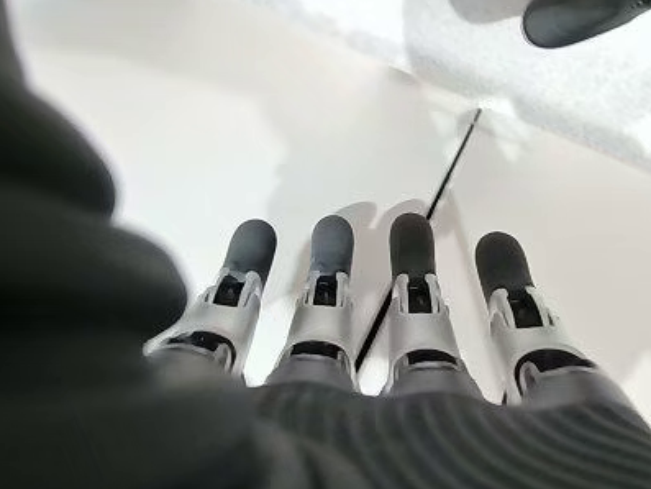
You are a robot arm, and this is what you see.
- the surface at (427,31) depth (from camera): 51.6 centimeters
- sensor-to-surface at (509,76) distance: 50.6 centimeters
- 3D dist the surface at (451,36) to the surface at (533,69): 9.0 centimeters
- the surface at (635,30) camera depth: 45.8 centimeters
